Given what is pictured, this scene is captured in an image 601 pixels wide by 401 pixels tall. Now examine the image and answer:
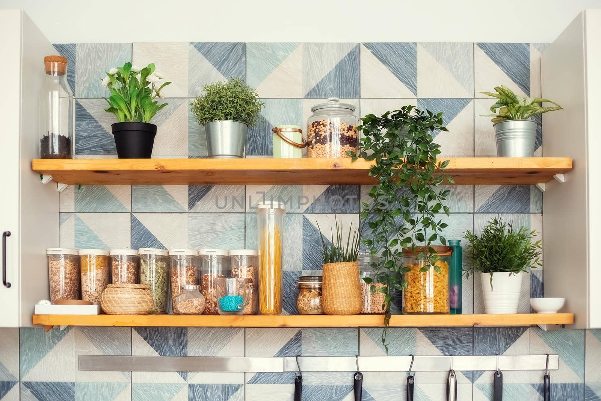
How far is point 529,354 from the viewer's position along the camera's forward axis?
1710 millimetres

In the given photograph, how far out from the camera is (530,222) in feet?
5.67

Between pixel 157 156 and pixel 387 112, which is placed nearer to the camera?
pixel 387 112

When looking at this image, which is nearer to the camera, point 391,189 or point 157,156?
point 391,189

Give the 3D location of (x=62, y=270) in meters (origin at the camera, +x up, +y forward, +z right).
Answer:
(-0.20, 1.57, -0.69)

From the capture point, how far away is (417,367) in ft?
5.59

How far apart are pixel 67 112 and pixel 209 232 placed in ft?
1.80

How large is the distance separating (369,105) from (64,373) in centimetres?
129

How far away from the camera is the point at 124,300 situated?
147 cm

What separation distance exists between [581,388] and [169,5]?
181cm

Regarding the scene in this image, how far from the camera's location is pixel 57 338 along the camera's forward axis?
67.9 inches

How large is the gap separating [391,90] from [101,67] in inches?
37.3

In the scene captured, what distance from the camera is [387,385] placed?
5.60ft

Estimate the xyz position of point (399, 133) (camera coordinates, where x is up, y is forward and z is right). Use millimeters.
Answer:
(186, 1510, 275)

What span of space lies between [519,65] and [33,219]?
5.15 feet

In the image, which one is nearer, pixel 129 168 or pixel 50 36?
pixel 129 168

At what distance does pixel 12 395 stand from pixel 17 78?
0.99 meters

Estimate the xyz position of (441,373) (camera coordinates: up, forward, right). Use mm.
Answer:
(-545, 1713, 445)

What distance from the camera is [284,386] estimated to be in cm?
171

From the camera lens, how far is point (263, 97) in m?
1.77

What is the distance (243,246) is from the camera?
68.2 inches
